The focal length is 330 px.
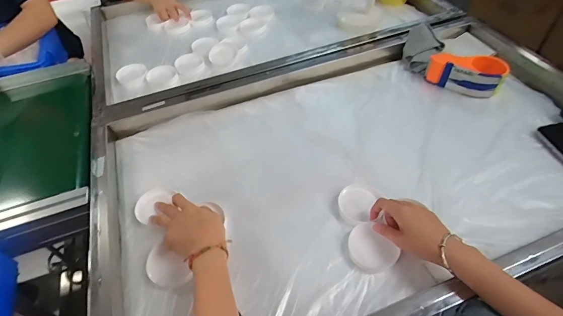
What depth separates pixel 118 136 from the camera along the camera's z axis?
0.757 meters

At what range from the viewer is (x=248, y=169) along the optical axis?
64.9cm

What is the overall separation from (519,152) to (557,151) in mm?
69

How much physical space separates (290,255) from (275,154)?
0.688 feet

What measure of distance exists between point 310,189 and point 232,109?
296 millimetres

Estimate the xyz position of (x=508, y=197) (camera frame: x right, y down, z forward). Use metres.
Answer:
(0.394, 0.069, 0.578)

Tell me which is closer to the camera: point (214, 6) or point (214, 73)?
point (214, 73)

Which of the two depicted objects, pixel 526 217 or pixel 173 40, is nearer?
pixel 526 217

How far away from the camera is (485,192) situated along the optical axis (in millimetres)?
585

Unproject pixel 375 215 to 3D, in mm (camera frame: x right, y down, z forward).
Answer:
(153, 93, 544)

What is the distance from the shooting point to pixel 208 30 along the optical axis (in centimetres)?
104.9

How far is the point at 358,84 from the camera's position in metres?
0.827

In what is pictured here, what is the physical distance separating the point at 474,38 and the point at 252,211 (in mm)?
767

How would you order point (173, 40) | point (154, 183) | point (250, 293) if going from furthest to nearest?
point (173, 40), point (154, 183), point (250, 293)

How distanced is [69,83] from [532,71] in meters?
1.154

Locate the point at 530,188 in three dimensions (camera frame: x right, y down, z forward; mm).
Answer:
(438, 55, 587)

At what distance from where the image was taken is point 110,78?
0.868 metres

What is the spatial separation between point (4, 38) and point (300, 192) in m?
0.849

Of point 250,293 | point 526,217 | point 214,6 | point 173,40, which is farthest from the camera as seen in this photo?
point 214,6

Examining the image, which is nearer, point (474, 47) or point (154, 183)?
point (154, 183)

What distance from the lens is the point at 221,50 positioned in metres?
0.909

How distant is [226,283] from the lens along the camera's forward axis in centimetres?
44.1

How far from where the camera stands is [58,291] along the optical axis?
102.5 cm
